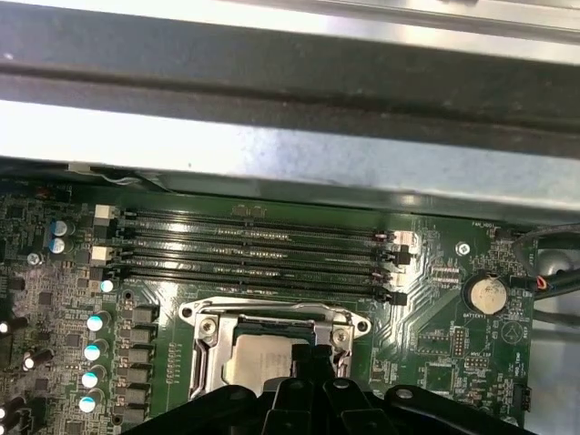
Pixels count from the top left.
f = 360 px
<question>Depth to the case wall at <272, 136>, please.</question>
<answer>4.5 cm</answer>
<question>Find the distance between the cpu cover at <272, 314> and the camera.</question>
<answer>19.0 cm</answer>
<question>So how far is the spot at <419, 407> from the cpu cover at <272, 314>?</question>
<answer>10.1 cm</answer>
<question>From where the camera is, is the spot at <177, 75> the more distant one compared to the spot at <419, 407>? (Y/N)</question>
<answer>N</answer>
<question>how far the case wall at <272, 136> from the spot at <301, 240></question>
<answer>14.9 cm</answer>
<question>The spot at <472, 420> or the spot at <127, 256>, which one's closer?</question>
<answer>the spot at <472, 420></answer>
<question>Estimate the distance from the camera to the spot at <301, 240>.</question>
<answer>19.3 cm</answer>
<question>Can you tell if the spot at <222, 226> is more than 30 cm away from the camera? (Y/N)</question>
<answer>N</answer>
